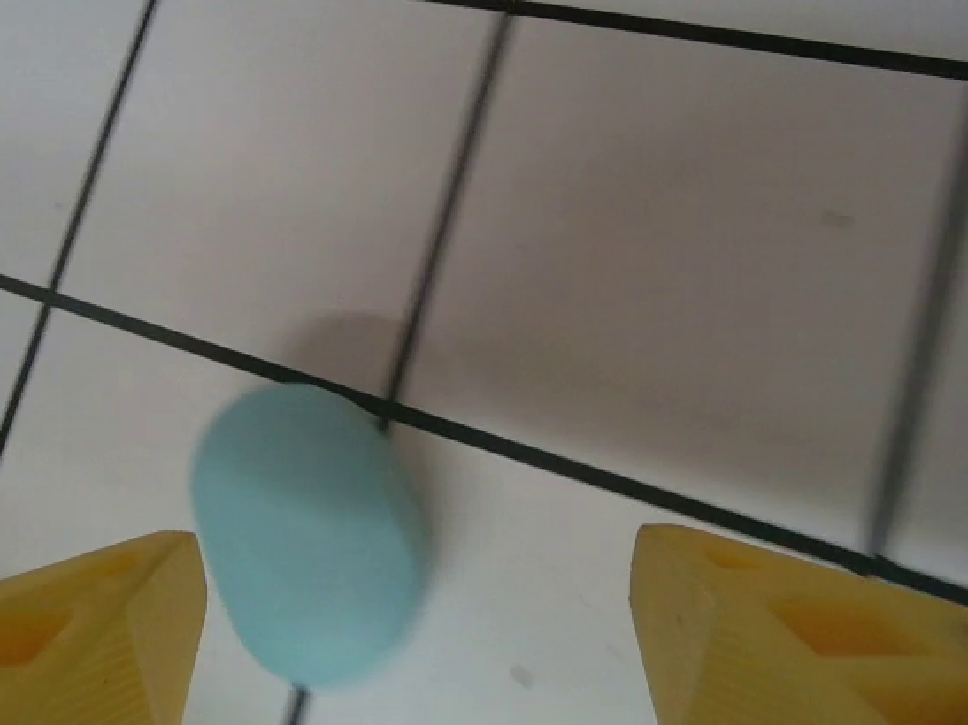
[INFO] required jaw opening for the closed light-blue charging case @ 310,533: 4.4 centimetres
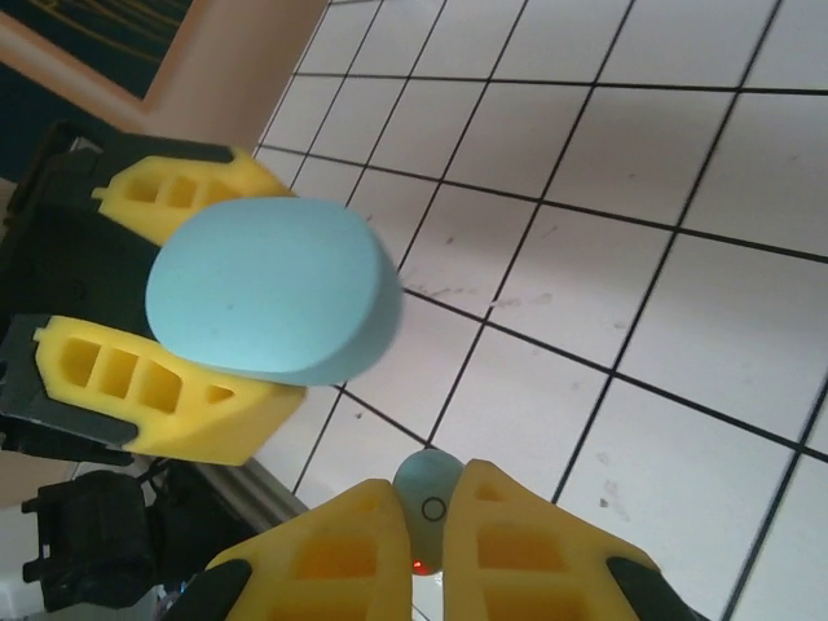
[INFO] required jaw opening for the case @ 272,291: 4.0 centimetres
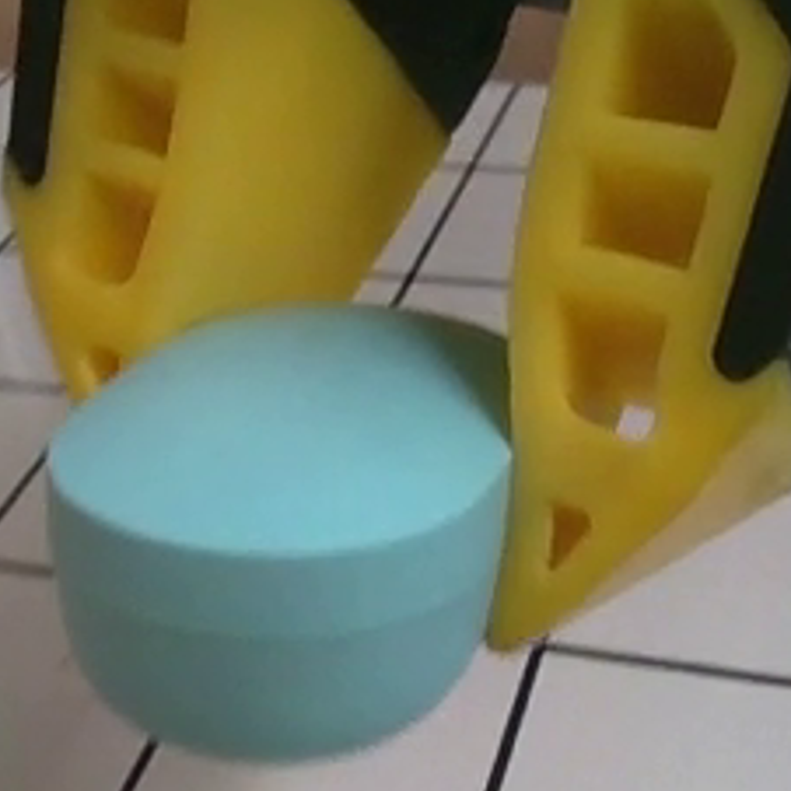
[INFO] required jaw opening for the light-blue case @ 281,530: 3.9 centimetres
